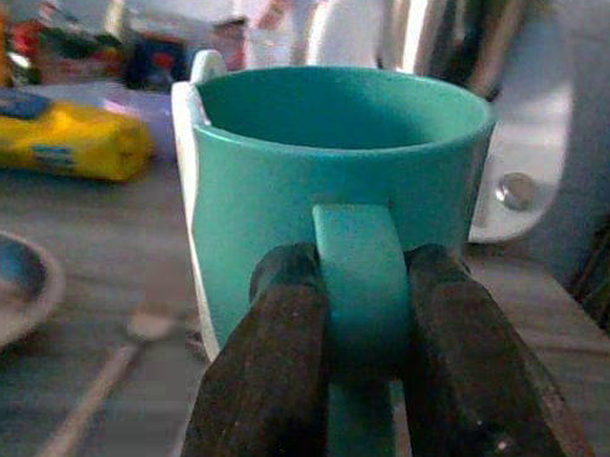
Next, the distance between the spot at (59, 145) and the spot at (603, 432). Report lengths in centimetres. 46.2 cm.
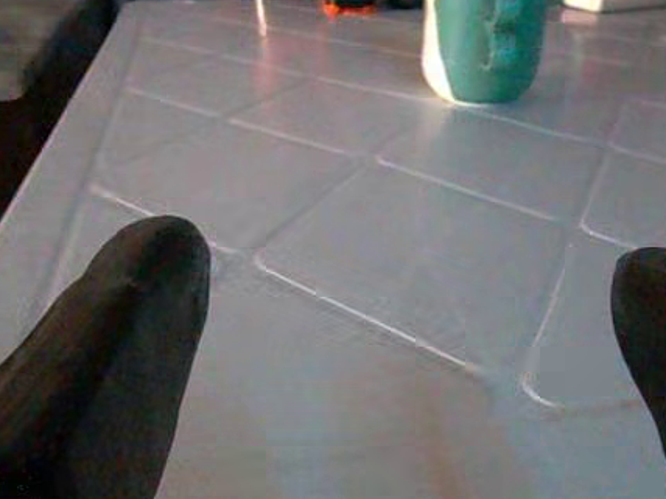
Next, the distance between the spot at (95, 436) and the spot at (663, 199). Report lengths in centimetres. 28.8 cm.
